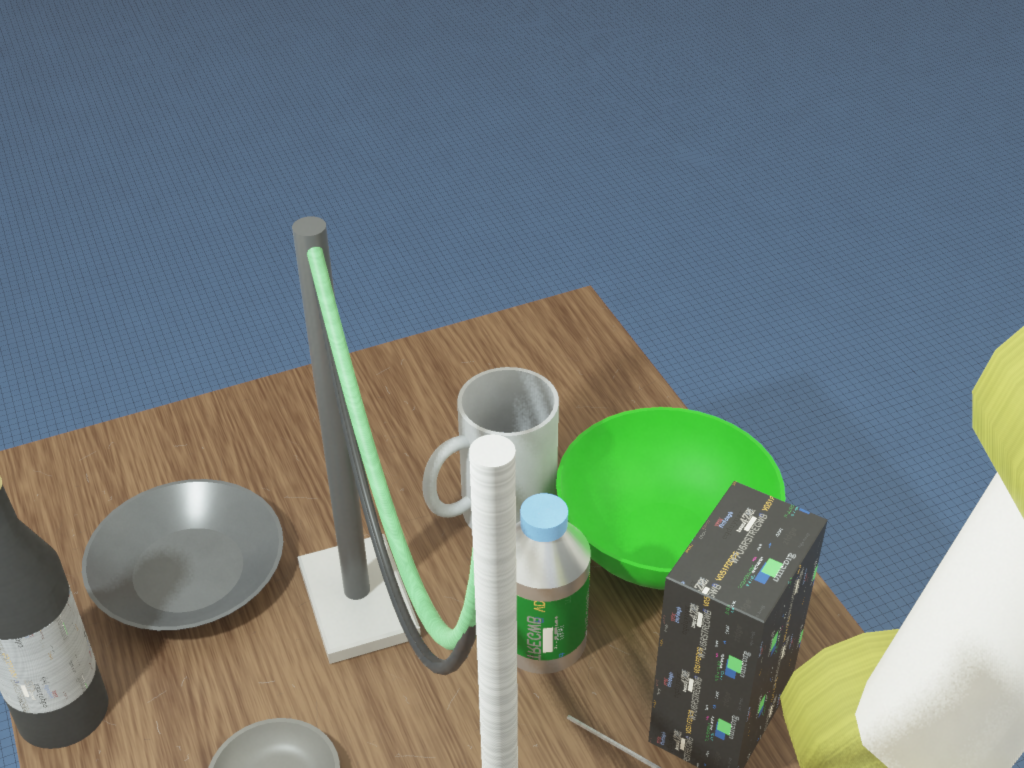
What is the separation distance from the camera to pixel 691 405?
2043mm

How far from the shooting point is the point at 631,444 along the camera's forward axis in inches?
40.74

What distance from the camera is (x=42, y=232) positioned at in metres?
2.392

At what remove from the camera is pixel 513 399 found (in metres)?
1.000

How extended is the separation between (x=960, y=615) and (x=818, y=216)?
74.91 inches

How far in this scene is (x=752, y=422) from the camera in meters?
2.014

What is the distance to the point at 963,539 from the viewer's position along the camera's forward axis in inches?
23.19

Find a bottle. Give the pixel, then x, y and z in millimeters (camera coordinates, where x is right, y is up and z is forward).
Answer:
(550, 586), at (24, -129, 855)

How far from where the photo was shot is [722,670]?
78.6cm

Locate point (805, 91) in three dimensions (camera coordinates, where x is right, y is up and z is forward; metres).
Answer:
(0.599, 0.596, 2.739)

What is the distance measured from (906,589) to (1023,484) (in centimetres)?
132.3

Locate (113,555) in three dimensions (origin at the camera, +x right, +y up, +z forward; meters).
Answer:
(-0.291, -0.125, 0.980)

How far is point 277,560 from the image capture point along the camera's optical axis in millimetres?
960

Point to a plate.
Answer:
(182, 554)

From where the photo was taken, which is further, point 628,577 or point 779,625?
point 628,577

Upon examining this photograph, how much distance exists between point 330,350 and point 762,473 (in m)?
0.378

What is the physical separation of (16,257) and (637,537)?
1676mm

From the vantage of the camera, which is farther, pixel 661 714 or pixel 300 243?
pixel 661 714

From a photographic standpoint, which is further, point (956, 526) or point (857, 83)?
point (857, 83)
